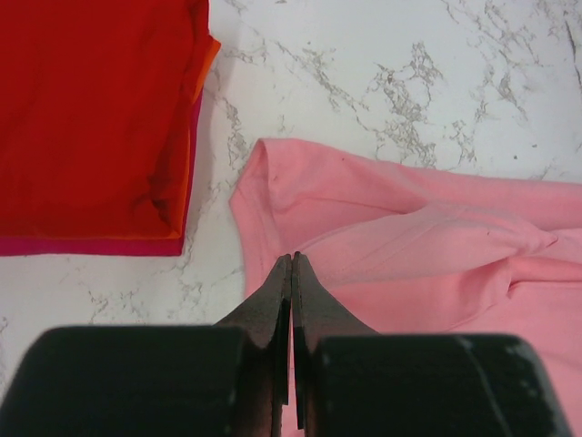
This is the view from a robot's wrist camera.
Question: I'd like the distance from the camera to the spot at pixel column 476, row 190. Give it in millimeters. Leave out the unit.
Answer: 296

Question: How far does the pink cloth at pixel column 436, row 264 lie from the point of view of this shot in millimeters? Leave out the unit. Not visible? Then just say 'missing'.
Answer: 276

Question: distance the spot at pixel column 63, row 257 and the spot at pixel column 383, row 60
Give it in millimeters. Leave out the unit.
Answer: 343

